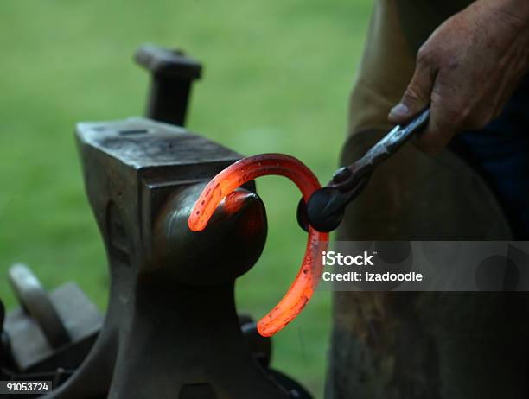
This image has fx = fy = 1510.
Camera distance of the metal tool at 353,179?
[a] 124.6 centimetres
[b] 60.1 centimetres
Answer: [a]
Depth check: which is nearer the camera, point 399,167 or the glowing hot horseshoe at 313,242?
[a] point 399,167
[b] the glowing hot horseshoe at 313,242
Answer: [b]
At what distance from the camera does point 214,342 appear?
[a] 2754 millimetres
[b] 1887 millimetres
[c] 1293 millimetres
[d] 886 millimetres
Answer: [c]
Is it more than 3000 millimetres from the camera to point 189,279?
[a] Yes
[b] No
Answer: [b]
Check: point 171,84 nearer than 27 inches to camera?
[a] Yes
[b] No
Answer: [b]
